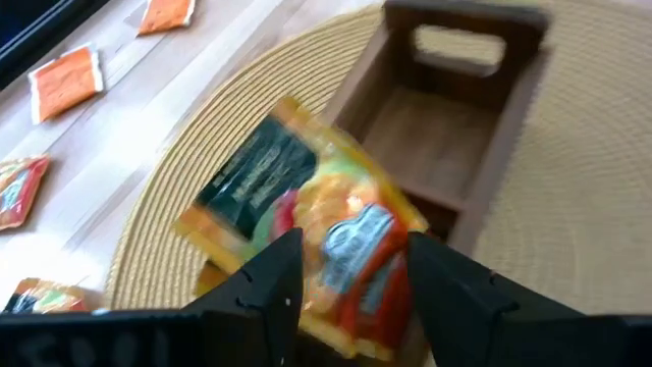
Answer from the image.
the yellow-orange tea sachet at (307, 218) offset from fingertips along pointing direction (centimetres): 1.0
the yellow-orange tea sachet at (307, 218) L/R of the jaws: left
